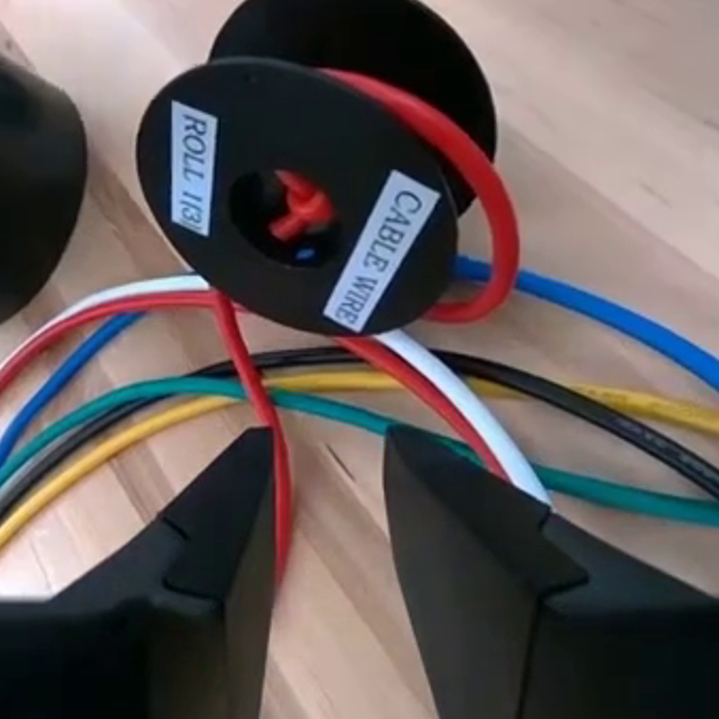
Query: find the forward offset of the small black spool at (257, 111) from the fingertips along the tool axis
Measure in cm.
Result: 3.1 centimeters.
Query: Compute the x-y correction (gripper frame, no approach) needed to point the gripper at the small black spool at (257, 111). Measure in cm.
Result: Left by 1.1 centimeters and up by 5.1 centimeters.
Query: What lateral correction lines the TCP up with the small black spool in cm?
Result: Left by 1.1 centimeters.
